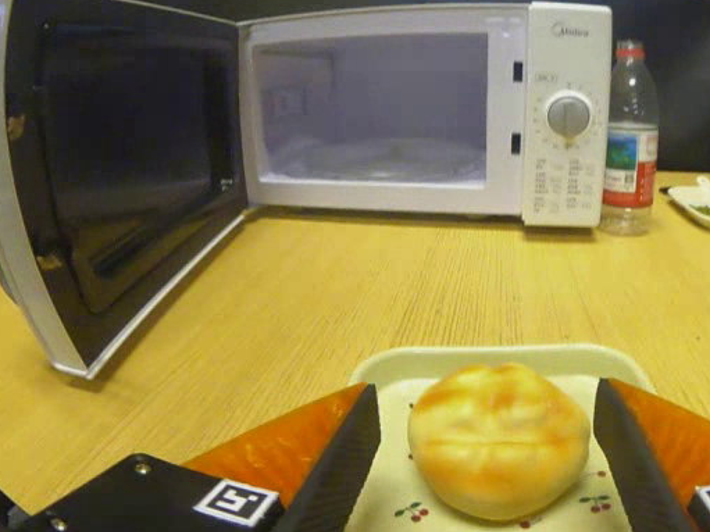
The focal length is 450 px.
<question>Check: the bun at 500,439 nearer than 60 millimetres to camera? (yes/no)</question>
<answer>no</answer>
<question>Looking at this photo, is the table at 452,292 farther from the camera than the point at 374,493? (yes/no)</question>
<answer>yes</answer>
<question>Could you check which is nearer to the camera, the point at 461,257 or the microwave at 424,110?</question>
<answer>Closer: the point at 461,257</answer>
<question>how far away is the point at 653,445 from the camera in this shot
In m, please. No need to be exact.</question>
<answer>0.09 metres from the camera.</answer>
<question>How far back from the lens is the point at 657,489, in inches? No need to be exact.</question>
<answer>The depth is 3 inches.</answer>
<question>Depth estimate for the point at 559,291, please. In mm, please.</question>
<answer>Depth: 304 millimetres.</answer>
